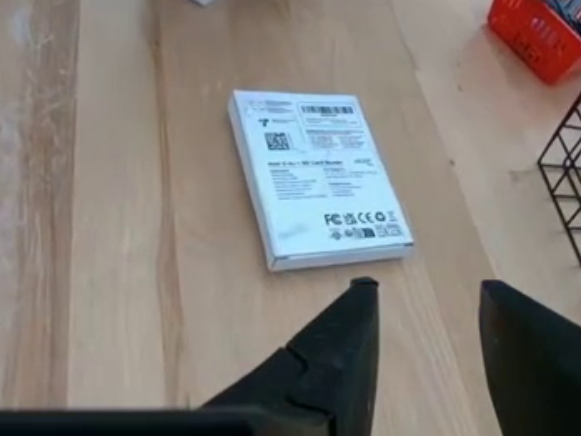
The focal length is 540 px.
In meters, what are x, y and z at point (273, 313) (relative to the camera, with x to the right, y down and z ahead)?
(-0.007, 0.049, 0.281)

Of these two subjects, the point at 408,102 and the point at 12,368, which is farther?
the point at 408,102

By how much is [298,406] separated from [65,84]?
314mm

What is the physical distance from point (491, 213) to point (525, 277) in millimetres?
49

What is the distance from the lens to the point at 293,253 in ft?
0.92

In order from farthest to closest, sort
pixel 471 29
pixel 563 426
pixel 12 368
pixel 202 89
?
pixel 471 29 > pixel 202 89 > pixel 12 368 > pixel 563 426

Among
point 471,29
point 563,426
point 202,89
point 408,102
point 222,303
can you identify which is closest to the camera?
point 563,426

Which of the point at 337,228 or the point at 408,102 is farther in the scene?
the point at 408,102

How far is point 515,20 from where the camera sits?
1.490 ft

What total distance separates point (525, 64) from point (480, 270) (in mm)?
244

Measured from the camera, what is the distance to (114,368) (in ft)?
0.82

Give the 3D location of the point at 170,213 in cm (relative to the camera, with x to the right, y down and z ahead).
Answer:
(-6.2, -0.2, 29.9)

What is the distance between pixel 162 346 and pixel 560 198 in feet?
0.97

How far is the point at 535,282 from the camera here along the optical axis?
0.33 m

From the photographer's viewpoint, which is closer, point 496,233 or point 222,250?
point 222,250

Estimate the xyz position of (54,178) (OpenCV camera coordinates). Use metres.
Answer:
(-0.118, -0.020, 0.295)

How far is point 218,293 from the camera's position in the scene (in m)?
0.28

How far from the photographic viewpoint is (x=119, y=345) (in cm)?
25.6

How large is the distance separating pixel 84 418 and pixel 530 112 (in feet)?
1.51

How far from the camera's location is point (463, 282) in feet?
1.05

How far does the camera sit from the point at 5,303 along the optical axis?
0.839 feet

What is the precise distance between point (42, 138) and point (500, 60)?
367 mm

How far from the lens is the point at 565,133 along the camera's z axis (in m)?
0.43
